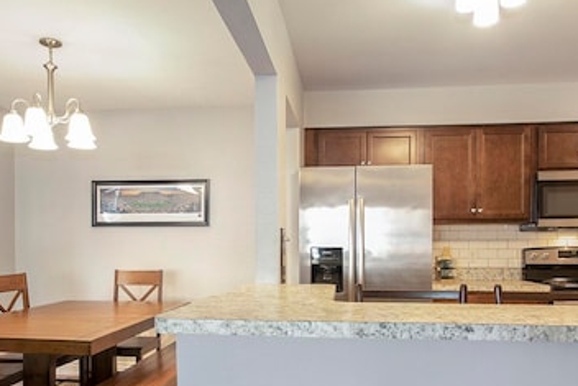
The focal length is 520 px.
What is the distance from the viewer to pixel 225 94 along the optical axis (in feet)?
13.9

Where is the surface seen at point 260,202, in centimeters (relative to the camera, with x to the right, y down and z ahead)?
(-14, 5, 244)

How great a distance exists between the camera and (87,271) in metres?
4.60

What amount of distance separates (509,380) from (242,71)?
2989mm

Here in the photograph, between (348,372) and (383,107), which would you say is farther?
(383,107)

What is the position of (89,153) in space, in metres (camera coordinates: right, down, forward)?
(-1.82, -0.35, 4.72)

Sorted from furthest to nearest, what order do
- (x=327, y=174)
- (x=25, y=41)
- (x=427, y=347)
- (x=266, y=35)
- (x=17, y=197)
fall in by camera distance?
1. (x=17, y=197)
2. (x=327, y=174)
3. (x=25, y=41)
4. (x=266, y=35)
5. (x=427, y=347)

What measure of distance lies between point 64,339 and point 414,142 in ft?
9.89

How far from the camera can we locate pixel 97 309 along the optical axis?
10.5 feet

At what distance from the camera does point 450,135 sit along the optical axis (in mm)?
4191

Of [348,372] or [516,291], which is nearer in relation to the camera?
[348,372]

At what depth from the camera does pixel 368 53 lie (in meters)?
3.52

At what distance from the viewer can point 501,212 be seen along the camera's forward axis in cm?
407

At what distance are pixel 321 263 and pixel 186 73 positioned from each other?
164 centimetres

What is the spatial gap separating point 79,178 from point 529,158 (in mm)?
3817

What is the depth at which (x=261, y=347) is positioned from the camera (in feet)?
3.98

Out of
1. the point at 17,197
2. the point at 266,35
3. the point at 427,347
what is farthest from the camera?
the point at 17,197

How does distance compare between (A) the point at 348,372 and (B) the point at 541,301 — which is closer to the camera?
(A) the point at 348,372

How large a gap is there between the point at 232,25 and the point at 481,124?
2.78m

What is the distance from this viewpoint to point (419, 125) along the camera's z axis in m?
4.26

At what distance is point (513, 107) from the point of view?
4247mm

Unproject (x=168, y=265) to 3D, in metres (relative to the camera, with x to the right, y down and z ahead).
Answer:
(-1.08, 0.65, 4.54)

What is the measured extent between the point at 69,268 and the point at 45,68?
1978 millimetres
